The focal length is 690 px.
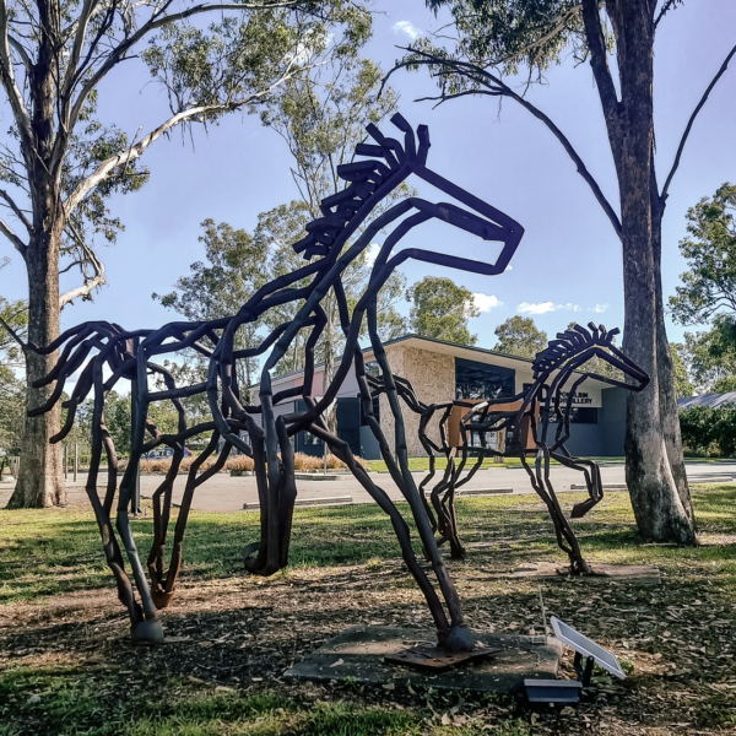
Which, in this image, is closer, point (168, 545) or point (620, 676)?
point (620, 676)

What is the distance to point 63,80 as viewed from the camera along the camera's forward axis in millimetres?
12914

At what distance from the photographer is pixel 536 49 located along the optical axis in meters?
11.4

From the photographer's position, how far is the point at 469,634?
3248mm

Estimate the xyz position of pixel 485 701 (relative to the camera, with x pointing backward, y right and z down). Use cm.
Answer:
(-280, 47, 135)

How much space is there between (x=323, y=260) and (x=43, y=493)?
32.2 ft

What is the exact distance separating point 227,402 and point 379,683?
137 cm

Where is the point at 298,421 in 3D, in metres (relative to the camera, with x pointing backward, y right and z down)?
(-3.20, -0.32, 0.25)

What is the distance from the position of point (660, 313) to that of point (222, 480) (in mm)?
14459

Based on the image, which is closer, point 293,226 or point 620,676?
point 620,676

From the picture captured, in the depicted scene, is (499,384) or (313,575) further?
(499,384)

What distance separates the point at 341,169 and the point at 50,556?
5452mm

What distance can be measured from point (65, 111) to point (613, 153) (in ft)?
30.6

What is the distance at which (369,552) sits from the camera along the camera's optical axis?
22.6ft

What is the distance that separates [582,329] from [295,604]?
3.18 meters

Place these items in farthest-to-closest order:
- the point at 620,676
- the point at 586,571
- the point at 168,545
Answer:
the point at 168,545
the point at 586,571
the point at 620,676

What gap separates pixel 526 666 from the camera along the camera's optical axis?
3.13 m

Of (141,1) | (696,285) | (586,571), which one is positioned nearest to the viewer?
(586,571)

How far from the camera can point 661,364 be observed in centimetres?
770

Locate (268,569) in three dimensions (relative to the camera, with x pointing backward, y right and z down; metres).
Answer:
(-2.66, -0.38, 0.78)

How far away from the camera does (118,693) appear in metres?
2.91

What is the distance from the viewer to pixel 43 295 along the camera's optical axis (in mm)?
11461

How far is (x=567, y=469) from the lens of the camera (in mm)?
23094
